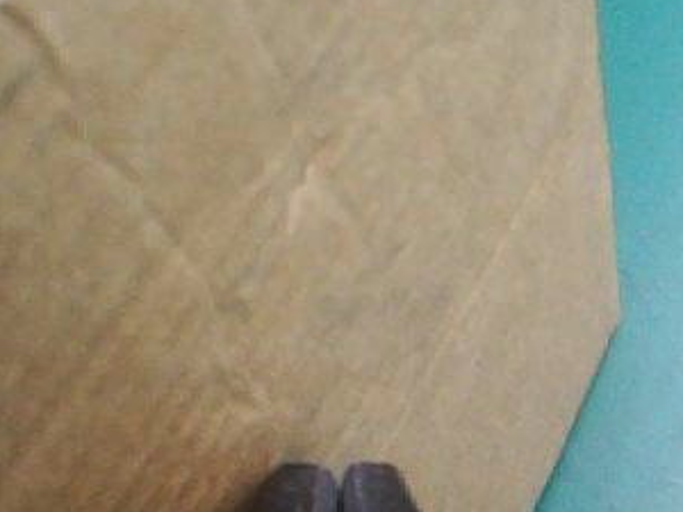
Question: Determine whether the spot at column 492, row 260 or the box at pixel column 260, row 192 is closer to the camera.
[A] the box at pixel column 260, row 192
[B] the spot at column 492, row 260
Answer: [A]

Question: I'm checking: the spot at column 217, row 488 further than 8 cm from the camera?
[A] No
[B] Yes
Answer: [B]

